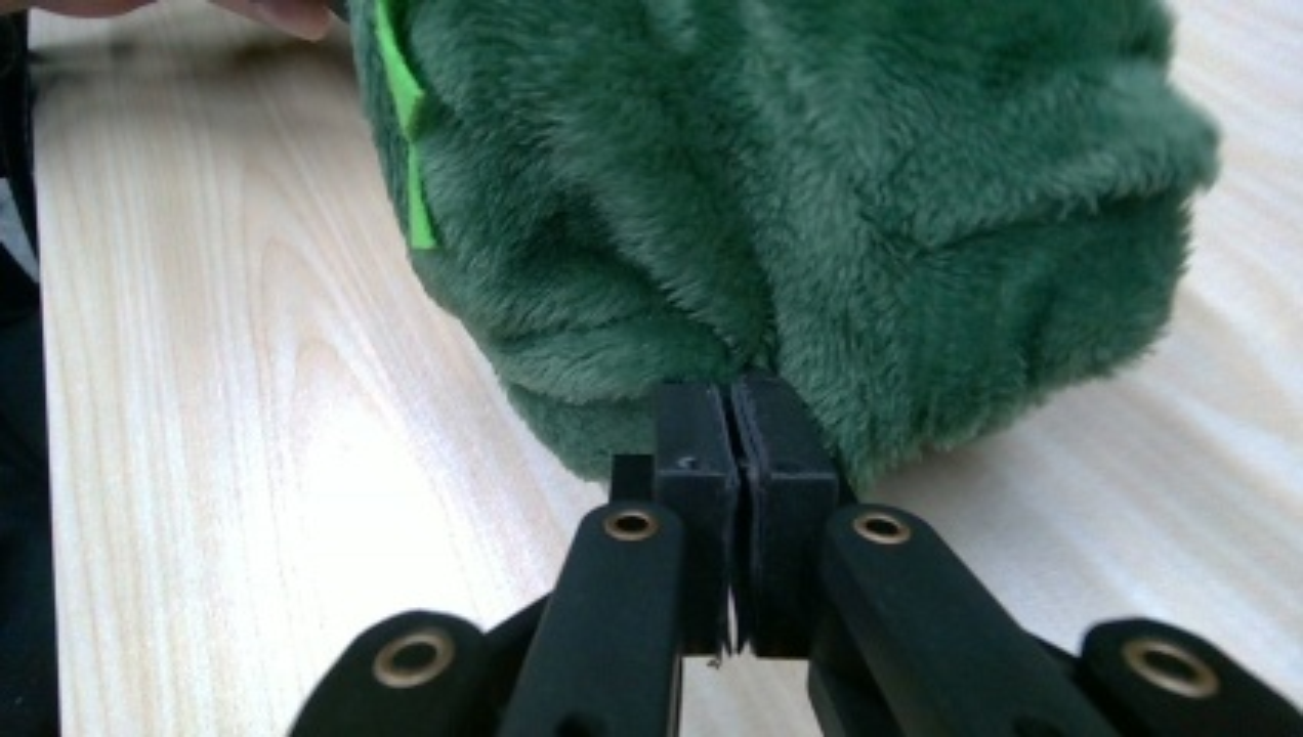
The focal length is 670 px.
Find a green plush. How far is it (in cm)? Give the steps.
Position in the image: (843, 191)
Opposite edges: (413, 245), (1184, 245)
Apparent size = 1184 − 413 = 771 px
Physical size ≈ 11.9 cm
Depth = focal length × physical size ÷ apparent size = 670 × 11.9 ÷ 771 = 10.3 cm
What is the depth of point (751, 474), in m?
0.077
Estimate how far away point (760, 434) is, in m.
0.081
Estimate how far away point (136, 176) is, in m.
0.228
